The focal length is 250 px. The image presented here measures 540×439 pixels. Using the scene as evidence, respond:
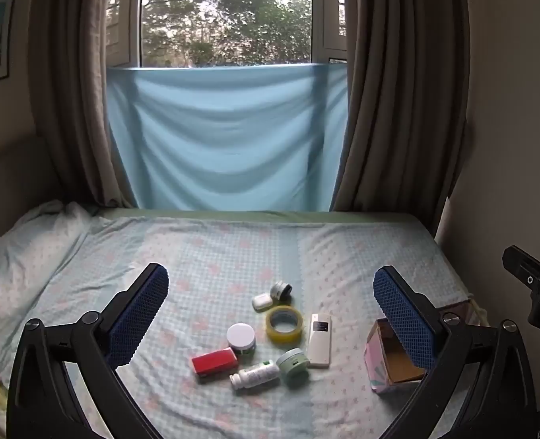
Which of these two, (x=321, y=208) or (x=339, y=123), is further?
(x=321, y=208)

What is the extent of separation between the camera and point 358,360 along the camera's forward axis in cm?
52.0

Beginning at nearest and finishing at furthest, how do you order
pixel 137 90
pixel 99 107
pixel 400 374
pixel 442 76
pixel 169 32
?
pixel 400 374
pixel 442 76
pixel 99 107
pixel 169 32
pixel 137 90

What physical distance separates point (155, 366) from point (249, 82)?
1111 mm

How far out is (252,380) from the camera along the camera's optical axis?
1.510ft

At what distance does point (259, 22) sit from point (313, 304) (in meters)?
1.15

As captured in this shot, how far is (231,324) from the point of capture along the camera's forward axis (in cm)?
62.3

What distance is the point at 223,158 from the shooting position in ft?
3.82

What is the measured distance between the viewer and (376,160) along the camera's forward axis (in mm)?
933

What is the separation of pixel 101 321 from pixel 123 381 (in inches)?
23.72

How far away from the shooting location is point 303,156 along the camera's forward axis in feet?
3.79

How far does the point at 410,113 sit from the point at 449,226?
578 mm

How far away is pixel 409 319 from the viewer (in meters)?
0.09

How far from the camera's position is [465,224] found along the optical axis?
84.2 centimetres

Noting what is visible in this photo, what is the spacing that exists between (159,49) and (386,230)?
52.51 inches

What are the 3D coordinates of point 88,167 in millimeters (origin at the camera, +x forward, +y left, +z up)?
(921, 873, 227)

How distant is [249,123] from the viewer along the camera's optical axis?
1066 mm

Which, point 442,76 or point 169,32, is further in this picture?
point 169,32

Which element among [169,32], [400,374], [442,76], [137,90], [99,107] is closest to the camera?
[400,374]

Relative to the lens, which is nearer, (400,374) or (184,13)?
(400,374)

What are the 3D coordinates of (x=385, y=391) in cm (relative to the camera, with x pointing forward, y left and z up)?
(42.0, -26.4, -41.1)

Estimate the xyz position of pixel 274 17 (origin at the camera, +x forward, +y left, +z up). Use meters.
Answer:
(0.820, -0.016, 0.892)

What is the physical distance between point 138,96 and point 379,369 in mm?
1408
